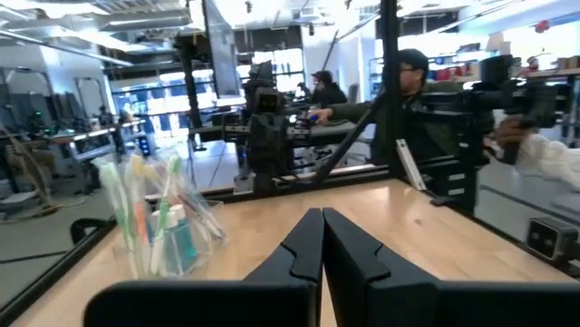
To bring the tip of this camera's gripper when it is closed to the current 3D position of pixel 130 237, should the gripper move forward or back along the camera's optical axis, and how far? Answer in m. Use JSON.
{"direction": "forward", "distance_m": 0.292}

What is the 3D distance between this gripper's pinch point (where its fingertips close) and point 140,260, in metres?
0.380

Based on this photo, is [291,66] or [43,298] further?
[291,66]

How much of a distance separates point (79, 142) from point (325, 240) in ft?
17.557

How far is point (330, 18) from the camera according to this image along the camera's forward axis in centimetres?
458.2

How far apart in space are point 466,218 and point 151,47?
215.93 inches

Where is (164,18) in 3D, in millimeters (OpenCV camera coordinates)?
(-2003, -2309, 4555)

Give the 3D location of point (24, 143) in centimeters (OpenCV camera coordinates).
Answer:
(-348.2, -30.2, 376.4)

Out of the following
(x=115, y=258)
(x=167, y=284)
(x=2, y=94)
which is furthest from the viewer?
(x=2, y=94)

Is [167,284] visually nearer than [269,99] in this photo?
Yes

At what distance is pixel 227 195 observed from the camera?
76.3 centimetres

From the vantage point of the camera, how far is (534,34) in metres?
3.062

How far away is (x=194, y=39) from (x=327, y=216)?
56.52 inches

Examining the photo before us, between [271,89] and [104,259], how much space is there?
0.452 meters

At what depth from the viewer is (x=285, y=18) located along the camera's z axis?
4.537 metres

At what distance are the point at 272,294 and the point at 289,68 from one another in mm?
4914

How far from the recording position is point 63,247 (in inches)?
100.14

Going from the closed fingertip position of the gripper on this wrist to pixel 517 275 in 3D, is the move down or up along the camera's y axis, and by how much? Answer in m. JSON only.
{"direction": "down", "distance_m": 0.120}

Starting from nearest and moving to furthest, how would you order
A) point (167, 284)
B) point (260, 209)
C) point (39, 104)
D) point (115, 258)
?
point (167, 284)
point (115, 258)
point (260, 209)
point (39, 104)

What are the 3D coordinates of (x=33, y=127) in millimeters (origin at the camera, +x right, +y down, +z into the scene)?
(-3533, -528, 3965)

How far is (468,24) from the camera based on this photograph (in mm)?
4202

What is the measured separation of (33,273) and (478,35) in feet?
18.619

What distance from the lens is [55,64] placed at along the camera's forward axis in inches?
175.02

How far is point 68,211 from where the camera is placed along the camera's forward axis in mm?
3494

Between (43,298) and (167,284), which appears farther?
(43,298)

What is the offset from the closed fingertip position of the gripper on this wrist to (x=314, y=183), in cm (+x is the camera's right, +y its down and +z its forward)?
(4.9, 2.5, 66.4)

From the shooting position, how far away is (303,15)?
14.908ft
